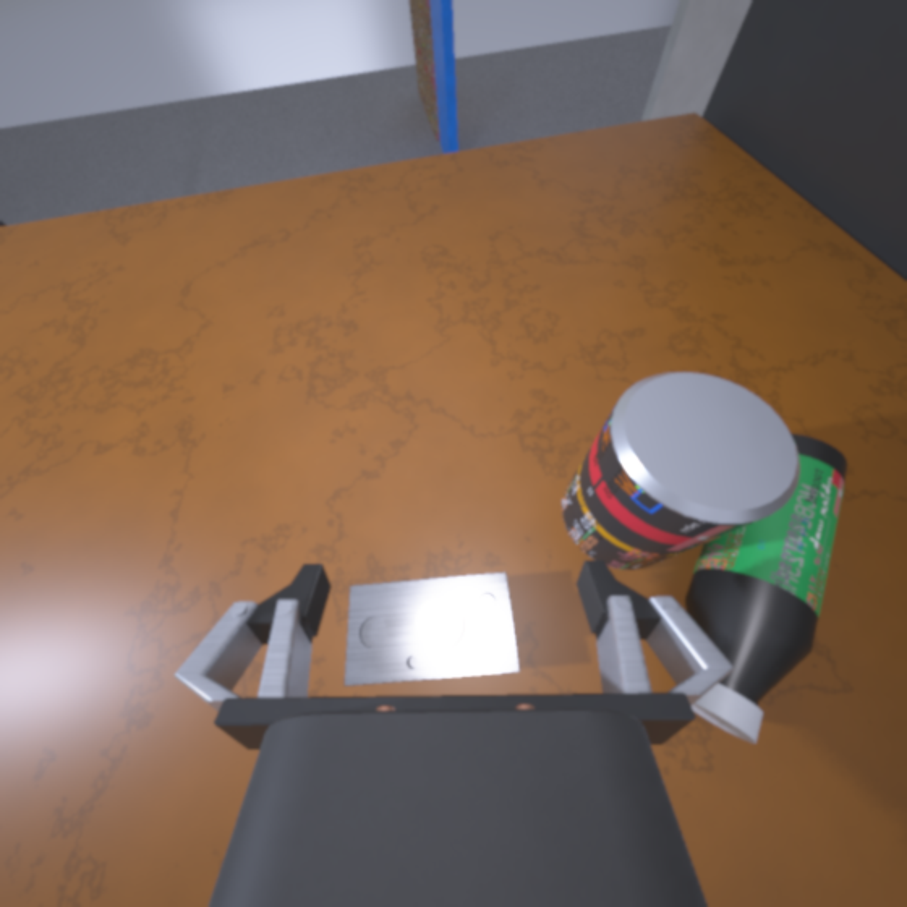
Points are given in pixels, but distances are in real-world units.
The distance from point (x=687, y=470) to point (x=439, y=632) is 13cm.
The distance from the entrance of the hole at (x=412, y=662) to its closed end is 1cm.
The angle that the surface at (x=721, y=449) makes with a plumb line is 90°.
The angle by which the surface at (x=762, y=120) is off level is 90°.
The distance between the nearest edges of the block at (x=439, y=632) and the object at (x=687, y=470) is 5cm.
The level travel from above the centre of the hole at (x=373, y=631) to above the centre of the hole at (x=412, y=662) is 3cm.
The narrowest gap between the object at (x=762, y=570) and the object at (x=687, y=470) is 1cm.
